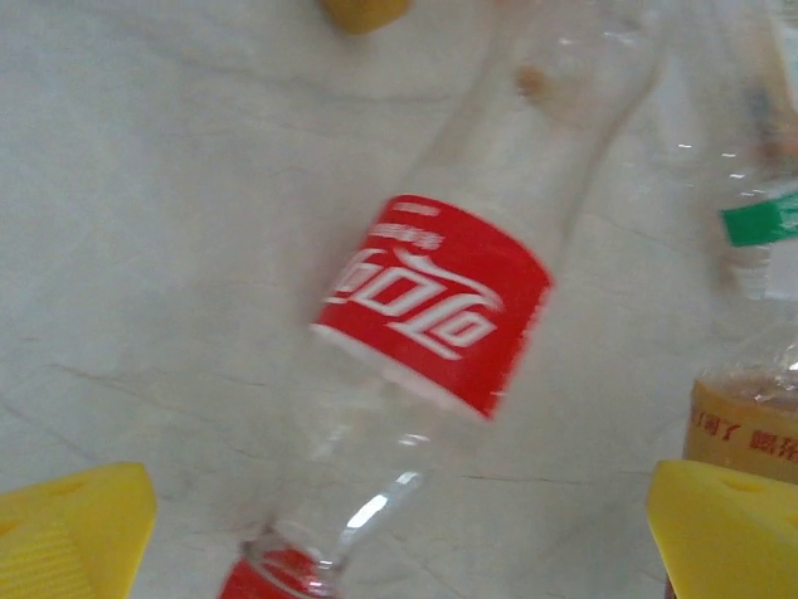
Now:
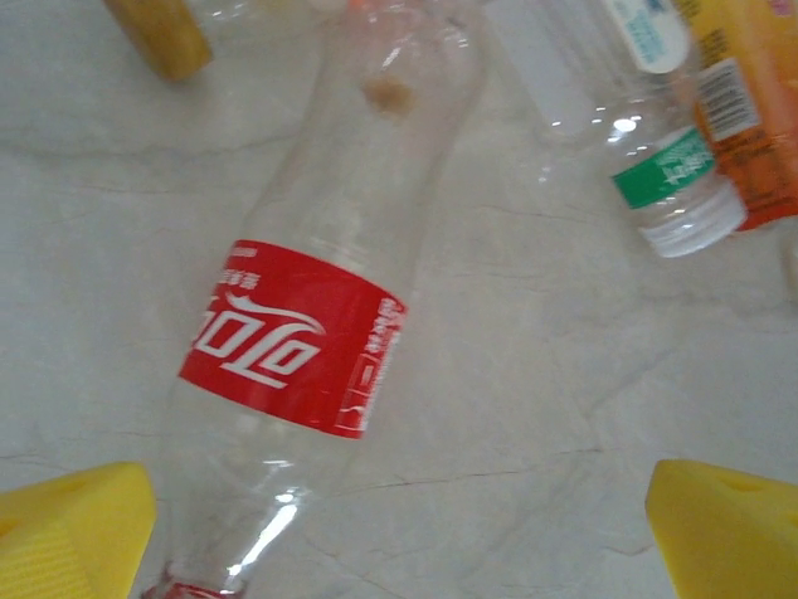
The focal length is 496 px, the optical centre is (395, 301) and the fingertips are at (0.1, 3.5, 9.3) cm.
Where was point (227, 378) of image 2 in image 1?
[392, 338]
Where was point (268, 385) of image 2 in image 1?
[439, 354]
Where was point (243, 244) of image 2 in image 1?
[418, 201]
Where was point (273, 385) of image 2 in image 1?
[444, 355]
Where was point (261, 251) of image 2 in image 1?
[444, 212]
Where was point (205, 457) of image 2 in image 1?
[338, 418]
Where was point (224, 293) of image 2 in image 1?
[392, 249]
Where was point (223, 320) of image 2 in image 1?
[393, 276]
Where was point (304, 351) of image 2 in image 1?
[481, 325]
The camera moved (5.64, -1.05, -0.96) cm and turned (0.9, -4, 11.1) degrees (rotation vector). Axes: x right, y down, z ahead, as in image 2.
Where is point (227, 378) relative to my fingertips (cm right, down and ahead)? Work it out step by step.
In image 1: (392, 338)
Lens distortion: small
Corrected for the turn = (392, 338) rotated by (-0.9, 4, -11.1) degrees = (434, 342)
Disparity in x = 434 − 227 = 207 px
Pixels from centre = 434 − 395 = 39 px
Depth = (focal length × move right − pixels from centre × move ahead) / disparity = (496 × 5.64 − 39 × (-0.96)) / 207 = (2797.44 − (-37.44)) / 207 = 2834.88 / 207 = 13.7 cm
Right of the camera = (x − centre x) × depth / focal length = (227 − 395) × 13.7 / 496 = -4.6 cm
Down from the camera = (y − centre y) × depth / focal length = (378 − 301) × 13.7 / 496 = 2.1 cm
From the fingertips = (right, down, depth) − fingertips = (-4.6, 2.1, 13.7) − (0.1, 3.5, 9.3) = (-4.7, -1.4, 4.4) cm
Between the fingers? no
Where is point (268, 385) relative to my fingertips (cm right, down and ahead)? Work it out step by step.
In image 1: (439, 354)
Lens distortion: small
Corrected for the turn = (439, 354) rotated by (-0.9, 4, -11.1) degrees = (484, 349)
Disparity in x = 484 − 268 = 216 px
Pixels from centre = 484 − 395 = 89 px
Depth = (focal length × move right − pixels from centre × move ahead) / disparity = (496 × 5.64 − 89 × (-0.96)) / 216 = (2797.44 − (-85.44)) / 216 = 2882.88 / 216 = 13.3 cm
Right of the camera = (x − centre x) × depth / focal length = (268 − 395) × 13.3 / 496 = -3.4 cm
Down from the camera = (y − centre y) × depth / focal length = (385 − 301) × 13.3 / 496 = 2.3 cm
From the fingertips = (right, down, depth) − fingertips = (-3.4, 2.3, 13.3) − (0.1, 3.5, 9.3) = (-3.5, -1.2, 4.0) cm
Between the fingers? no
